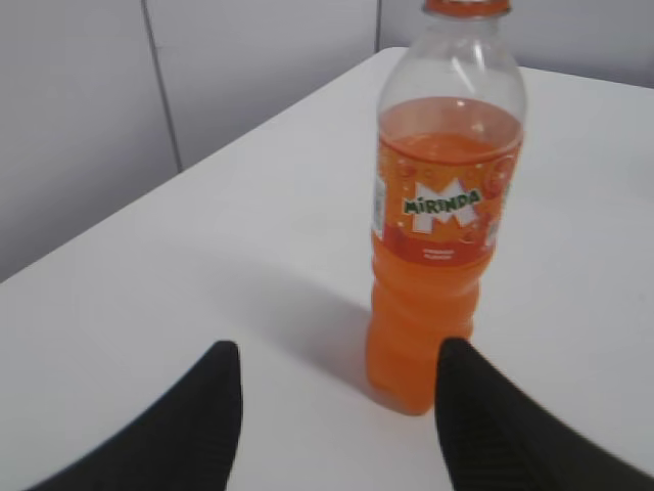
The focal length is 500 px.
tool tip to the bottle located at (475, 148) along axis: 102 mm.
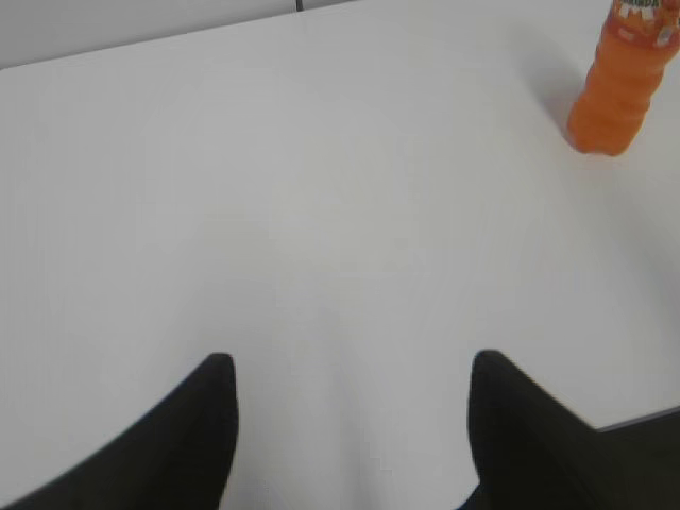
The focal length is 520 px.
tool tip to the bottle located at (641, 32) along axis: 288 mm.
